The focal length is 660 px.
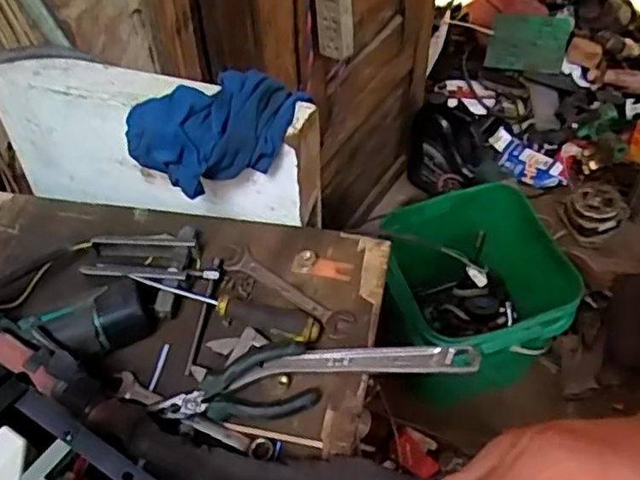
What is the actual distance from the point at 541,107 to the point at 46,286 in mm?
1112

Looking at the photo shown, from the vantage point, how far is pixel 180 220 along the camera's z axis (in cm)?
64.7

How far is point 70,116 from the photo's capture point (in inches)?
24.79

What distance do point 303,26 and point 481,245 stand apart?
1.776ft

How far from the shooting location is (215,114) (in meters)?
0.569

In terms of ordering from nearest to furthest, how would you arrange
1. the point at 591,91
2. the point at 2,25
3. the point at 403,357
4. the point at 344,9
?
the point at 403,357, the point at 2,25, the point at 344,9, the point at 591,91

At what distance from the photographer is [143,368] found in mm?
567

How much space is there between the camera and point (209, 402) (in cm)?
53.1

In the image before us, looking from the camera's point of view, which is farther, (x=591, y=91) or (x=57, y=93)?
(x=591, y=91)

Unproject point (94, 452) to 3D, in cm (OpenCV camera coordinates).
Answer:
(-13.7, 12.8, 39.8)

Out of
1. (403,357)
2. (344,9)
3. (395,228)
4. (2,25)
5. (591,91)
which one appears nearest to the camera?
(403,357)

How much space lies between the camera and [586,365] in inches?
47.67

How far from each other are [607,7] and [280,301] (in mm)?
1041

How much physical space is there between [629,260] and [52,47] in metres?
1.131

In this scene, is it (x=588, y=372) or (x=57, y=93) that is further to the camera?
(x=588, y=372)

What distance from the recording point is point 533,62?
133.6 centimetres

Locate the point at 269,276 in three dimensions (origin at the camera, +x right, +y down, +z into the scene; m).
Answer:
(-0.047, 0.034, 0.612)

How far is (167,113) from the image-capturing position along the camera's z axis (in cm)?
57.8

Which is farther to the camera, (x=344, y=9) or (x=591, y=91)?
(x=591, y=91)

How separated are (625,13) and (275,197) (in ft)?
3.288

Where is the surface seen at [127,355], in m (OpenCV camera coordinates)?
(-0.167, 0.100, 0.572)

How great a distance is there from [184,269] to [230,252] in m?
0.048

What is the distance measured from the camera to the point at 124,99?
1.989 feet
